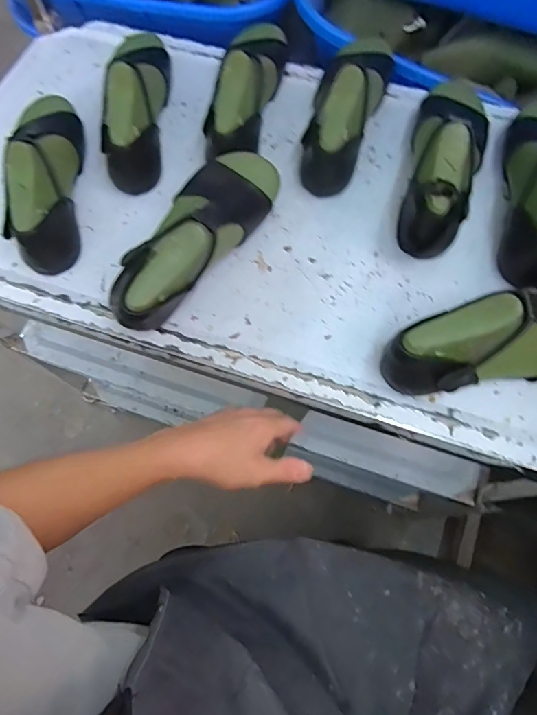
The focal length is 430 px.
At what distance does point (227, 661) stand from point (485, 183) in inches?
21.09

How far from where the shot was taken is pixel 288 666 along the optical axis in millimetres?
400

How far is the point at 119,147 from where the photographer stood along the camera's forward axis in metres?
0.457

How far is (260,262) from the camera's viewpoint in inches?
18.94

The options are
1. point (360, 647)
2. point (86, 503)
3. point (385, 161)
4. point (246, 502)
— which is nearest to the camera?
point (86, 503)

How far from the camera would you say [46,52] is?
1.919 ft

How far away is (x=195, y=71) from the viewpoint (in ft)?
1.906

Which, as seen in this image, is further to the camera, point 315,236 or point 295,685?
point 315,236

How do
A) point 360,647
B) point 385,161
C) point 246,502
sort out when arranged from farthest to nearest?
point 246,502, point 385,161, point 360,647

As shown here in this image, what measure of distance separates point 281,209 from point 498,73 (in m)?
0.416

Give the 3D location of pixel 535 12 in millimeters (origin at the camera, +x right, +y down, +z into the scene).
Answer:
(369, -477, 592)

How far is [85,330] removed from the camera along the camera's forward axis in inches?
17.82

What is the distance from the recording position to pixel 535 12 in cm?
59.1

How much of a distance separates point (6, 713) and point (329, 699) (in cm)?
32.8

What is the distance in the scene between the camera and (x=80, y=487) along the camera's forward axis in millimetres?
374

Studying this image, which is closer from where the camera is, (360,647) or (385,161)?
(360,647)

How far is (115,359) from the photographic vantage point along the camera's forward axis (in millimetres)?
739

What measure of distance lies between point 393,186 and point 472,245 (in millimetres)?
116

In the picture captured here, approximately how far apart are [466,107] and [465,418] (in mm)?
378

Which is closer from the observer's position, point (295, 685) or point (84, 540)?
point (295, 685)

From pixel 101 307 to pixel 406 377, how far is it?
1.057ft

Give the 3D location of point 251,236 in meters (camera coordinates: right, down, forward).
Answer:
(-0.019, -0.139, 0.490)

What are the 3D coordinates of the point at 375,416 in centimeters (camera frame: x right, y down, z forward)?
(10.2, 5.6, 40.8)
